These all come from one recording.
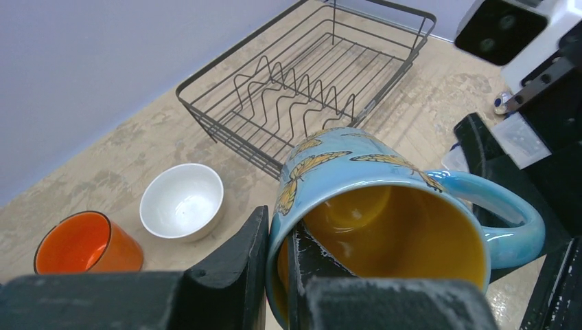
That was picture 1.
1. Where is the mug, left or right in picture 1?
right
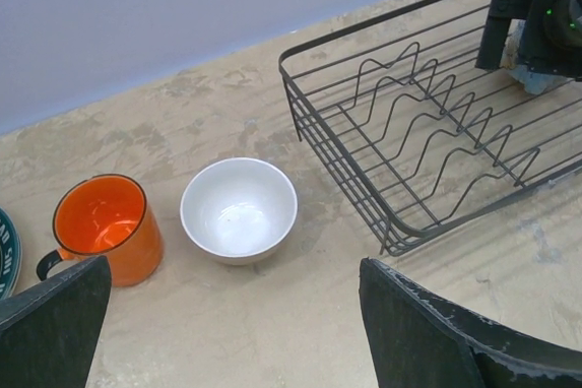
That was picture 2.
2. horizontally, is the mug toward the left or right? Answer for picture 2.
left
